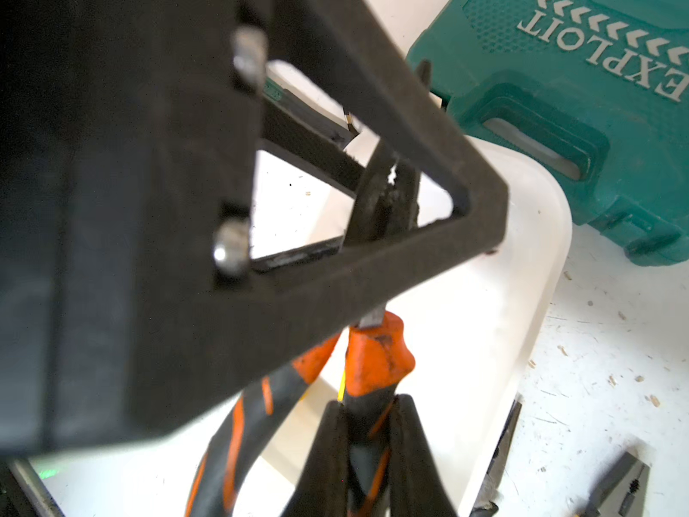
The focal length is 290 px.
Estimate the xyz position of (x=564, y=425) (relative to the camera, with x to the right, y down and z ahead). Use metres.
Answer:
(0.160, 0.112, 0.201)

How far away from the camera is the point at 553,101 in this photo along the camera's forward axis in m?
0.193

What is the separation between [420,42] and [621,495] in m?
0.333

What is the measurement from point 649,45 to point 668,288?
0.525ft

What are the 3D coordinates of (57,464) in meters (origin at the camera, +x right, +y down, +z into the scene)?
(-0.297, 0.200, 0.326)

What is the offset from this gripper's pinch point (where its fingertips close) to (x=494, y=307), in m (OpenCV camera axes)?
(0.114, -0.012, 0.130)

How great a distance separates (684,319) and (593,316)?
0.187 feet

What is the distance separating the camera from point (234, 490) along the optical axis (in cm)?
8.3

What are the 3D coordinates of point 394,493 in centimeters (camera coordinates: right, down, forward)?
(1.0, 4.5, 5.9)

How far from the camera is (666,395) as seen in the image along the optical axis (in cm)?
18.7

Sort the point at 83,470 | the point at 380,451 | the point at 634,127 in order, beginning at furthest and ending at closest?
the point at 83,470, the point at 634,127, the point at 380,451

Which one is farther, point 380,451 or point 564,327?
point 564,327

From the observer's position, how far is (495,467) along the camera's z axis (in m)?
0.208

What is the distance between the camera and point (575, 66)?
0.193m

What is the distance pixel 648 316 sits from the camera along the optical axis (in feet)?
0.648

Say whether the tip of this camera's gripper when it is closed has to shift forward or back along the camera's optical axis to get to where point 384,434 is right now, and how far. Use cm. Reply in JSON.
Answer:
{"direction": "back", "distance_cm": 1.8}

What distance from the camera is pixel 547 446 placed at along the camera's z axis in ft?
0.662

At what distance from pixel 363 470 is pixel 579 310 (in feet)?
0.740

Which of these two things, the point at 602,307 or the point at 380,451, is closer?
the point at 380,451

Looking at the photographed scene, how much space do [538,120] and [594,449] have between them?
0.225 metres

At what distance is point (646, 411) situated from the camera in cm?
18.9

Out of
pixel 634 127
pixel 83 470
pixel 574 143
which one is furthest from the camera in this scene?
pixel 83 470

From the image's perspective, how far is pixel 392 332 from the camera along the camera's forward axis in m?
0.087

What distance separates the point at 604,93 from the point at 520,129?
2.21 inches

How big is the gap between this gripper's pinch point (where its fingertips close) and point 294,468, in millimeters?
198

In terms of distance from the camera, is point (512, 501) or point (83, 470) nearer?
point (512, 501)

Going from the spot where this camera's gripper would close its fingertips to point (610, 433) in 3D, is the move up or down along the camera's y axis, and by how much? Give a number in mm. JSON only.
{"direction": "down", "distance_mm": 66}
